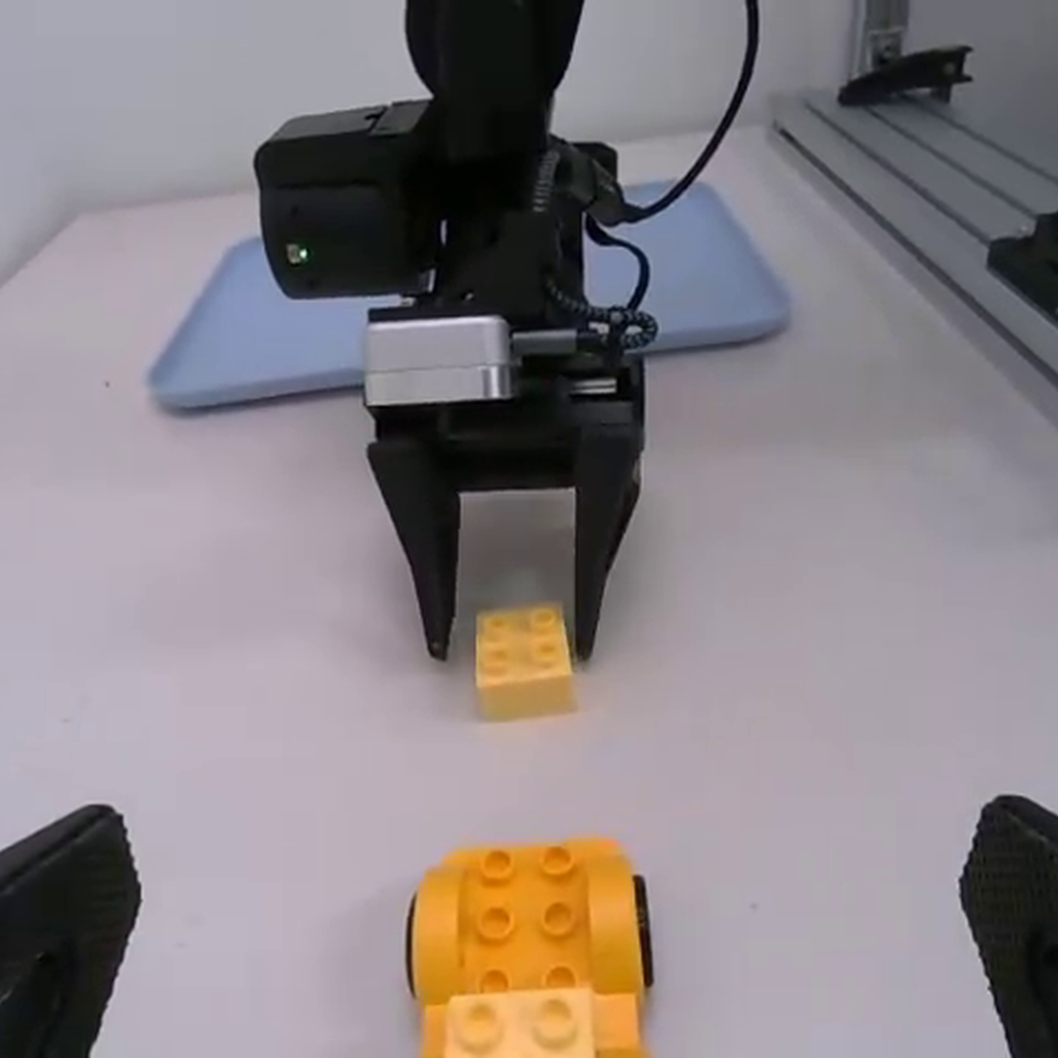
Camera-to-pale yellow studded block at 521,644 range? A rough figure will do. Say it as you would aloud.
Thirty centimetres.

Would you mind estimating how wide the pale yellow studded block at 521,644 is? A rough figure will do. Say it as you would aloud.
Three centimetres.

